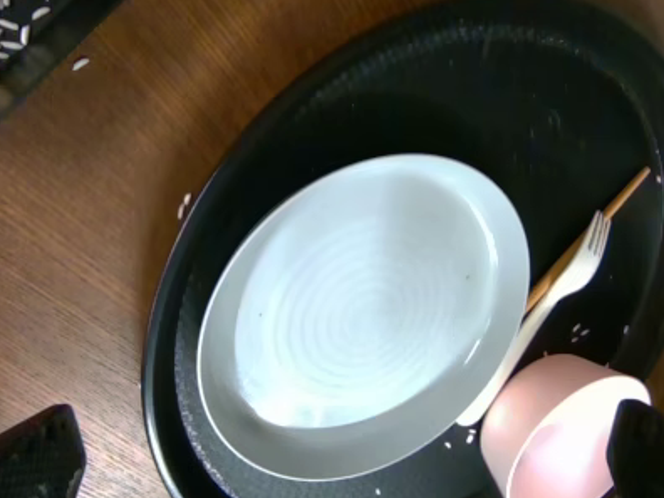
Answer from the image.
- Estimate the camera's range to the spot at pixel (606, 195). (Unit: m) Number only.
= 0.330
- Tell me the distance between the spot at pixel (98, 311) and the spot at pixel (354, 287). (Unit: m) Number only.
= 0.121
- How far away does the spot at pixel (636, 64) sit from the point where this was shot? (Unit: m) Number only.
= 0.287
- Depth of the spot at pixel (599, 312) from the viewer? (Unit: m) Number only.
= 0.372
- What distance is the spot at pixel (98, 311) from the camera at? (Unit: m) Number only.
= 0.241
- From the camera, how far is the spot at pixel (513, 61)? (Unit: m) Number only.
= 0.265
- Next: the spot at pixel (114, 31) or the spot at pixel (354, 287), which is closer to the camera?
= spot at pixel (114, 31)
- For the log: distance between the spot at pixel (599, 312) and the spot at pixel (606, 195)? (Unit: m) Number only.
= 0.090
